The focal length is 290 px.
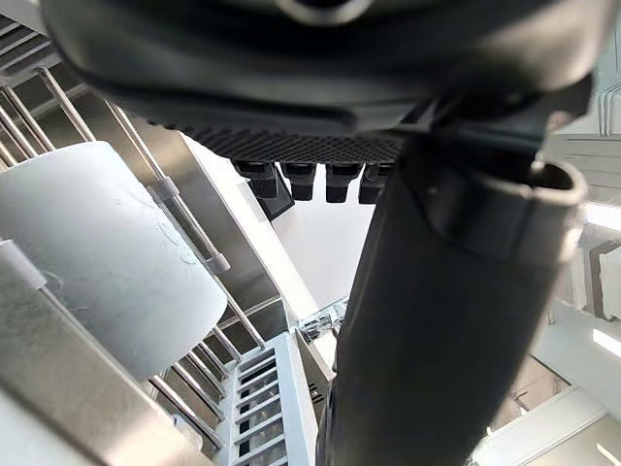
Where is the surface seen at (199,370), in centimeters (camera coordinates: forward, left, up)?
(28.2, 12.2, -11.6)

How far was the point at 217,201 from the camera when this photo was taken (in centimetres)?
38.8

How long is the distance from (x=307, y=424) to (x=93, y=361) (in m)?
0.200

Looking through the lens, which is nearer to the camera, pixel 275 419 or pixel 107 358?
pixel 107 358

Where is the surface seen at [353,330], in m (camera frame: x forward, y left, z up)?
(0.065, -0.007, -0.018)

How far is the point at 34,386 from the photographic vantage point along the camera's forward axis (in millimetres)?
93

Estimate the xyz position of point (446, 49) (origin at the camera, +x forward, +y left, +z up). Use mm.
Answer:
(39, -16, 27)

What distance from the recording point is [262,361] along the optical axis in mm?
336

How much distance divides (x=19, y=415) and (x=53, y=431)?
1.2 cm

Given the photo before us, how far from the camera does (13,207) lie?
0.112m

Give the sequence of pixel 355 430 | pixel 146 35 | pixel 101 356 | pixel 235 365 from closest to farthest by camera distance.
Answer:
pixel 146 35 → pixel 355 430 → pixel 101 356 → pixel 235 365

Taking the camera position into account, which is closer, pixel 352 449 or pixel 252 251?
pixel 352 449

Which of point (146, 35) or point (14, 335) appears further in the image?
point (14, 335)

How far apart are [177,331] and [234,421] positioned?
0.555ft

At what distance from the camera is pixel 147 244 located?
0.146m

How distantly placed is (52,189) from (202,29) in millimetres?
131

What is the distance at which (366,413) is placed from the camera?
0.063 m

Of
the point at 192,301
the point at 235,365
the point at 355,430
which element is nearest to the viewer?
the point at 355,430

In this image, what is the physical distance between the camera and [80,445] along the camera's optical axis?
0.098m

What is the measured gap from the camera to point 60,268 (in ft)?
0.382

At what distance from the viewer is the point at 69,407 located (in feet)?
0.327
